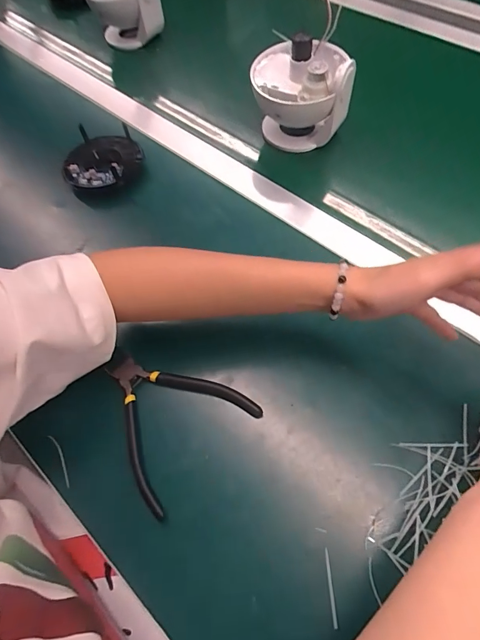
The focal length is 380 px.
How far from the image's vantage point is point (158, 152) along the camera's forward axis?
49.7 cm

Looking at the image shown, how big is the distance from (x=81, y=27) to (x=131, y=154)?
1.346 ft

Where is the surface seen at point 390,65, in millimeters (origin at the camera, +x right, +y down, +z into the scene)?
(242, -409, 610)

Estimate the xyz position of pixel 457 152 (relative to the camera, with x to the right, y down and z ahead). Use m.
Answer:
(0.396, -0.306, 0.693)

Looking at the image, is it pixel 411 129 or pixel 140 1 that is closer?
pixel 140 1

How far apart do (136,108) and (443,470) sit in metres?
0.60

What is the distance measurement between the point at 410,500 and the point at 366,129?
62.3 centimetres

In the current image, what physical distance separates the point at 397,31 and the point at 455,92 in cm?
13.9

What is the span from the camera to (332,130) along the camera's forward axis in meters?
0.48

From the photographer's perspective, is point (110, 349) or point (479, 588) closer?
point (479, 588)

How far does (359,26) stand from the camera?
62.6 centimetres

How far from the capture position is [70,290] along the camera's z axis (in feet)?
0.91

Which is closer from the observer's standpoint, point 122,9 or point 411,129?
point 122,9

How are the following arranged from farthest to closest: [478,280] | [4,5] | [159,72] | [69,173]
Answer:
[4,5] → [159,72] → [69,173] → [478,280]

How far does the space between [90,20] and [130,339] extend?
0.60 metres

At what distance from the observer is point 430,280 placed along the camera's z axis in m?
0.24

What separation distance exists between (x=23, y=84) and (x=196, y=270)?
0.60 meters

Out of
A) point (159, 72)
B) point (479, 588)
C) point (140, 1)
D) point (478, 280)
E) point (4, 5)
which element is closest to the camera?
point (479, 588)

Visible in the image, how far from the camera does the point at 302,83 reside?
432 millimetres

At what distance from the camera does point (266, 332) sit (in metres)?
0.38

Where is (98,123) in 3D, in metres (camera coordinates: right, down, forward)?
(-0.218, -0.303, 0.586)

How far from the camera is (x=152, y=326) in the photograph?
0.39 metres

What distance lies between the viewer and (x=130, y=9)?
580mm
